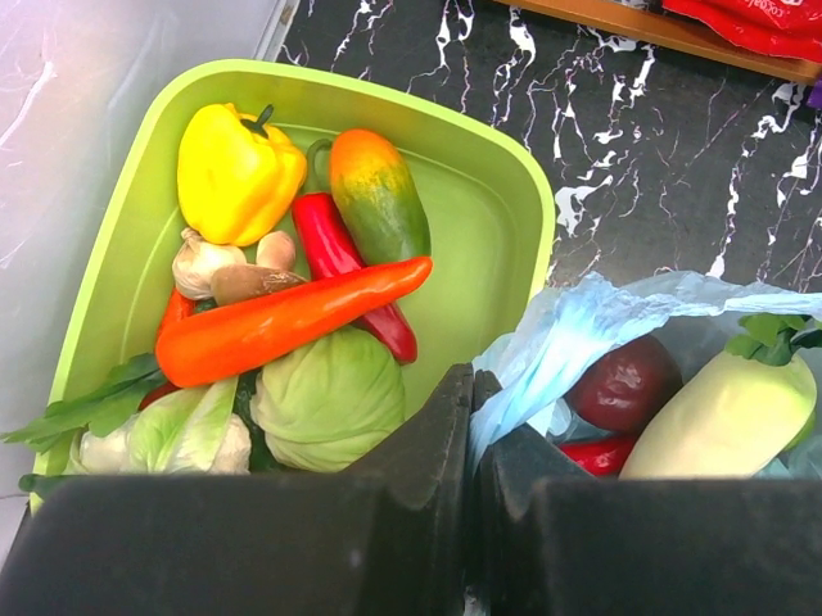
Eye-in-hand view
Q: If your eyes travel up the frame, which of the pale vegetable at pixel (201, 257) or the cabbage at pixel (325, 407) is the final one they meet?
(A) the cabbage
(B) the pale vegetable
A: B
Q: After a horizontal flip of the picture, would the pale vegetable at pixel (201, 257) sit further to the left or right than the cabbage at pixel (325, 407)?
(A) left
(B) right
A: B
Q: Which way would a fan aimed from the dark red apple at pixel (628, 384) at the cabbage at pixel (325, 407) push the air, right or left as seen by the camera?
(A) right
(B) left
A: B
